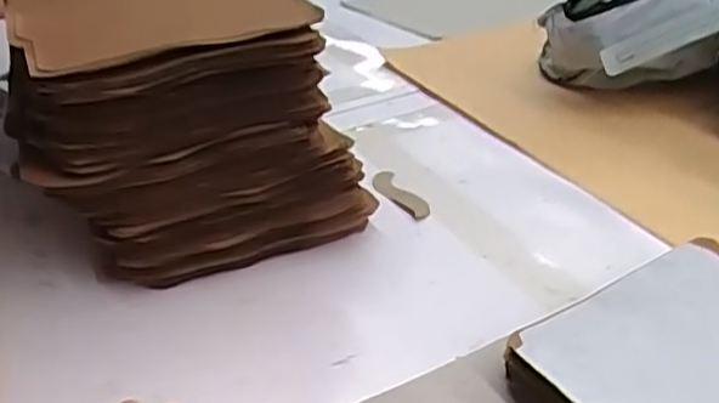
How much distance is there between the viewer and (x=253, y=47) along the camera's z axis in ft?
1.502

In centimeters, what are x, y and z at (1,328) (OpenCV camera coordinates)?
(-23.7, 8.4, 48.4)

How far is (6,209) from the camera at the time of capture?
0.571m

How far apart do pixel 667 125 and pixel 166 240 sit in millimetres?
495

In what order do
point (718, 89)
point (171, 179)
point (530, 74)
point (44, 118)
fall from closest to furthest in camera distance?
1. point (44, 118)
2. point (171, 179)
3. point (718, 89)
4. point (530, 74)

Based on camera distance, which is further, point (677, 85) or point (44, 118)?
point (677, 85)

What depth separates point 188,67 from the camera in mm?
446

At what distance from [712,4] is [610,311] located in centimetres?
41.6

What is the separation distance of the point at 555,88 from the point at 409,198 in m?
0.289

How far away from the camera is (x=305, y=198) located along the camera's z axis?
52.0 centimetres

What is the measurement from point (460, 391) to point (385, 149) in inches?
11.60

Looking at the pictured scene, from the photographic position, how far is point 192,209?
49.1cm

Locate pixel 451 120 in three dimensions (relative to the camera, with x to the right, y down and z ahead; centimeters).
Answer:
(9.0, -7.9, 71.7)

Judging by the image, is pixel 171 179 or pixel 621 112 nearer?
pixel 171 179

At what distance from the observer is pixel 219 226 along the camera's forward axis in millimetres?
499

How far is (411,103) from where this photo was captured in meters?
0.759

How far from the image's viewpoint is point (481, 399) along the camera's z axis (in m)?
0.418

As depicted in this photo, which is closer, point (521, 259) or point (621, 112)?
point (521, 259)

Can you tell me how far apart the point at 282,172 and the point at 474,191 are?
189 millimetres

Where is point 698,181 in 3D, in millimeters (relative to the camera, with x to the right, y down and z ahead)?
(288, -17, 620)

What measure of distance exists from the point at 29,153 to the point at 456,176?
346 mm

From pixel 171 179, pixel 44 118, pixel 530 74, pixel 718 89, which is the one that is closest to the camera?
pixel 44 118

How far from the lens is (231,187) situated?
0.494 m
